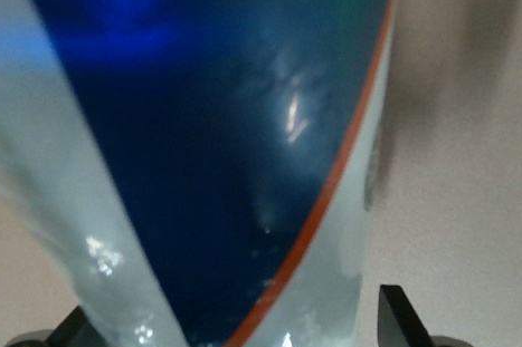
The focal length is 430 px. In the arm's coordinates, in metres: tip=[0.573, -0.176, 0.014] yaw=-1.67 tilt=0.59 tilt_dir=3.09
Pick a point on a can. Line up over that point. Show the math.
Can: pixel (252, 96)
Going straight down, the gripper lands at: (251, 255)
Error right in the image ≈ 0.006 m
Error up in the image ≈ 0.096 m
Image right, in the arm's axes = (cos(yaw), sin(yaw)) = (cos(-1.67), sin(-1.67)) = (-0.099, -0.995)
Image up, in the arm's axes = (-sin(yaw), cos(yaw)) = (0.995, -0.099)
Move = error right × image right + error up × image up = 0.006 × (-0.099, -0.995) + 0.096 × (0.995, -0.099) = (0.095, -0.015) m
New position = tip + move = (0.573, -0.176) + (0.095, -0.015) = (0.668, -0.191) m
Length of the move = √(0.095² + (-0.015)²) = 0.096 m
Already lined up (within 0.02 m)? 0.096 ≥ 0.02, so no
